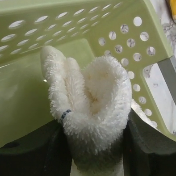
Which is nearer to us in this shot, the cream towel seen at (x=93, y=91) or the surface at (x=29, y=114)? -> cream towel seen at (x=93, y=91)
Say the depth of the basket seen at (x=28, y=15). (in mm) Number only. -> 106
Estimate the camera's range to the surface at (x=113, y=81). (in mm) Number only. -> 107
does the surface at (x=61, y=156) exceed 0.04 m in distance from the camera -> yes
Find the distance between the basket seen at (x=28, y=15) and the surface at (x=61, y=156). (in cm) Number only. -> 7.5
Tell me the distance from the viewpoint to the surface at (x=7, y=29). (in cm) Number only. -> 11.0
